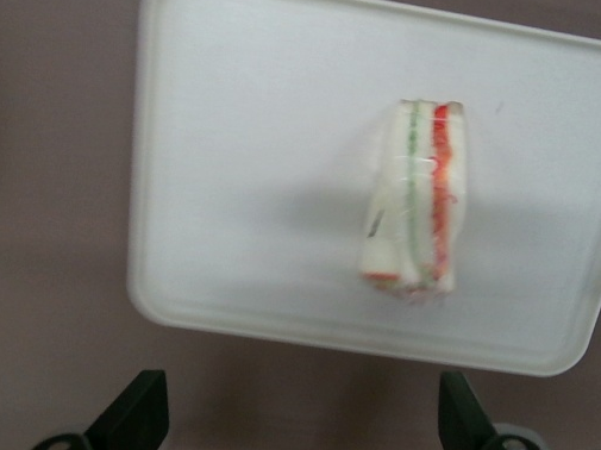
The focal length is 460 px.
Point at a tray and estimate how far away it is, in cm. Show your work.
Location: (270, 82)
Edges: (352, 350), (413, 6)
Size in the image = √((413 − 352)² + (350 − 6)²) = 349 px
Actual size ≈ 27.0 cm
Depth = focal length × actual size ÷ size in the image = 460 × 27.0 ÷ 349 = 35.6 cm
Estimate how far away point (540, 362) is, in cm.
39.6
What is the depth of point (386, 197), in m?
0.341
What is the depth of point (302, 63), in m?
0.331
